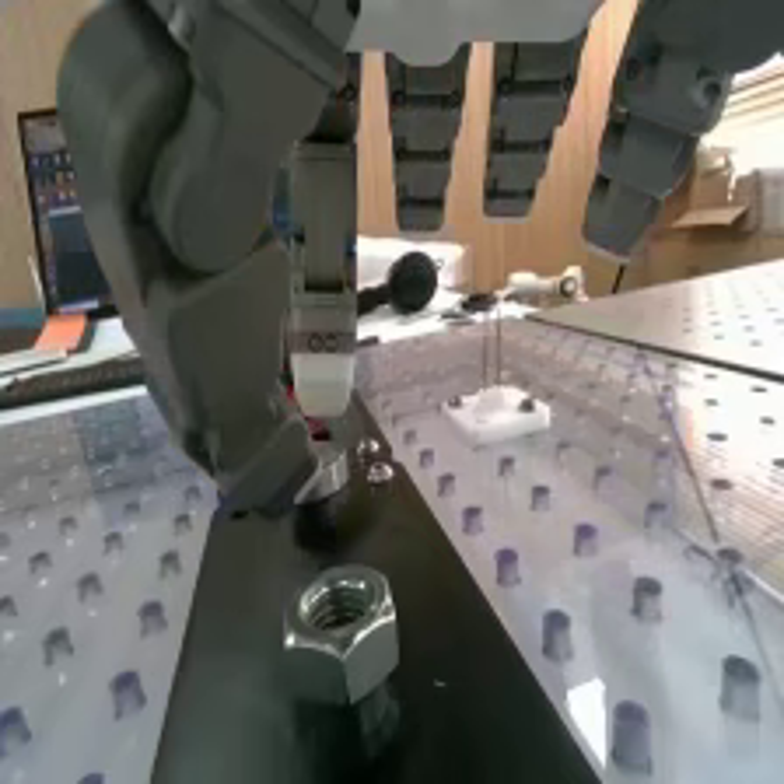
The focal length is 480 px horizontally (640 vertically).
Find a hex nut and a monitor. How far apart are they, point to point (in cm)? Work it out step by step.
Hex nut: at (341, 631), depth ≈ 7.6 cm
Monitor: at (71, 278), depth ≈ 95.7 cm
Offset in the image plane ≈ 67.6 cm
Depth offset = 95.7 - 7.6 = 88.1 cm
Total distance = √(offset in the image plane² + depth offset²) = √(67.6² + 88.1²) = 111.0 cm
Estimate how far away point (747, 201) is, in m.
2.401
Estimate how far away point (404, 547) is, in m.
0.130
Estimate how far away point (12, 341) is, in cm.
206.4
